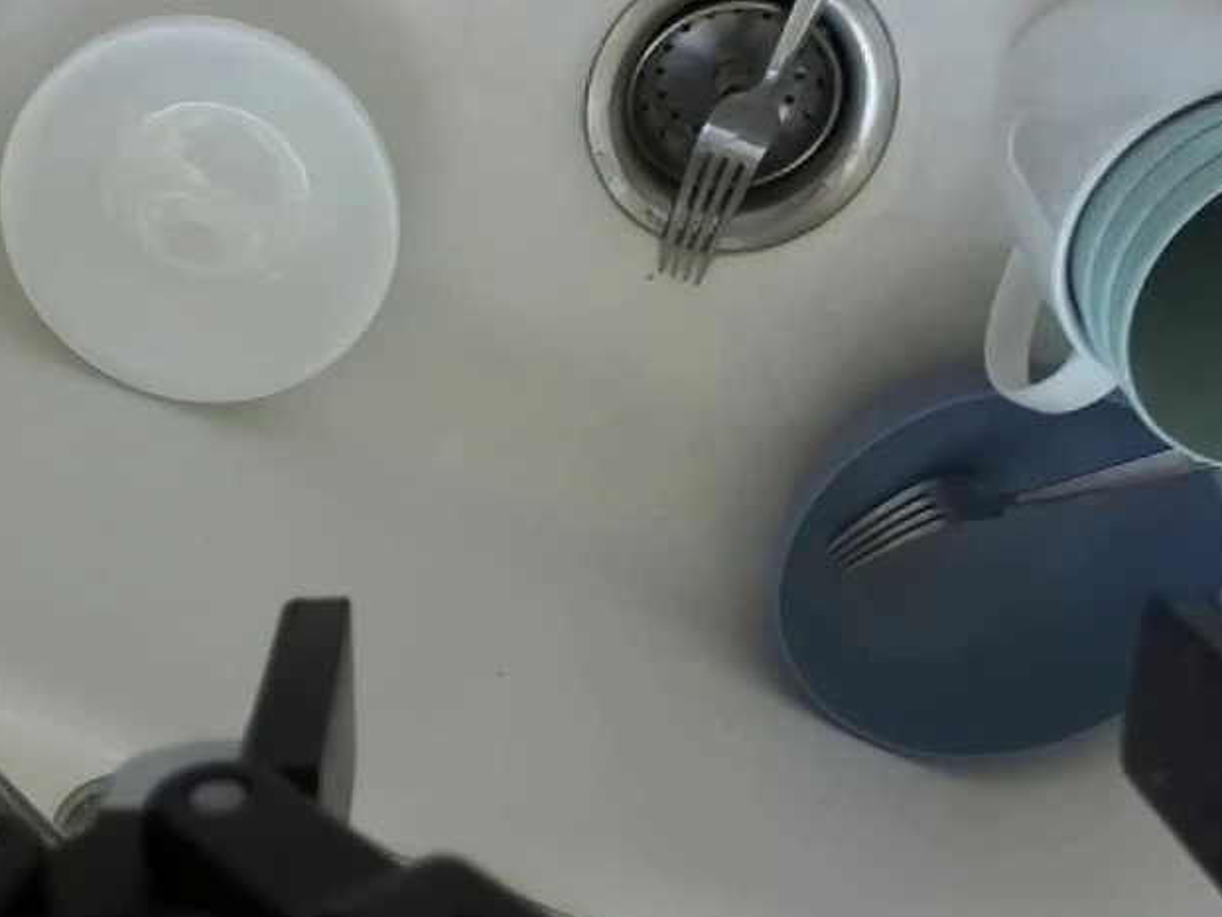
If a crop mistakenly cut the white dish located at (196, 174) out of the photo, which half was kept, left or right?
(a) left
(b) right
b
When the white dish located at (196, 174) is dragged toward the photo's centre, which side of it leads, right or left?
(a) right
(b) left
a
